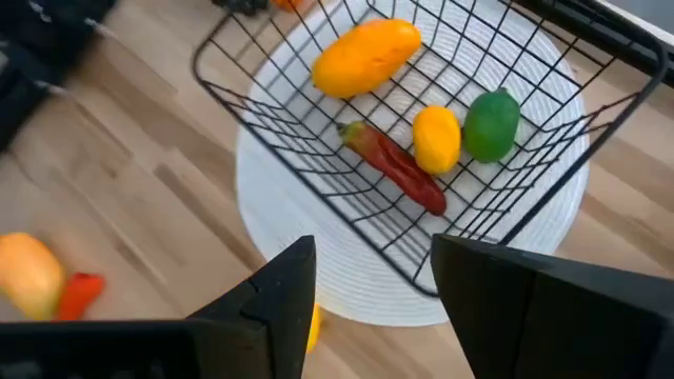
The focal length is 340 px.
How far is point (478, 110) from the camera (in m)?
0.314
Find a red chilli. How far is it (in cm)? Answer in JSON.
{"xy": [395, 166], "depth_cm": 33.4}
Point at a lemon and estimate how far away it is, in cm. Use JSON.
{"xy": [436, 137], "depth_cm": 31.5}
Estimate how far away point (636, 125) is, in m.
0.323
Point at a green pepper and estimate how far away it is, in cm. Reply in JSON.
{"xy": [492, 124], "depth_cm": 30.6}
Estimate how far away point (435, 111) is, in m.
0.322
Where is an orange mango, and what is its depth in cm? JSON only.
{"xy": [367, 55], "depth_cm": 33.3}
